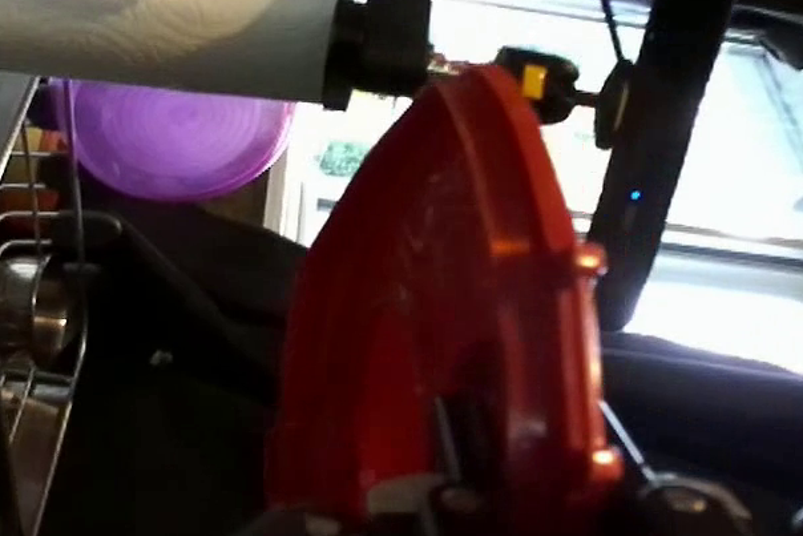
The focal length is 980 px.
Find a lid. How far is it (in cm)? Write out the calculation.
Location: (170, 144)
Endpoints: (73, 135), (277, 156)
Span in pixels = √((277 - 73)² + (156 - 135)²) = 205 px
Real span ≈ 14.8 cm
Depth = focal length × real span / span in pixels = 980 × 14.8 / 205 = 70.8 cm
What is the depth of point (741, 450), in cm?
93.6
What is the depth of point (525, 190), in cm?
14.5
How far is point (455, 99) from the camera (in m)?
0.165
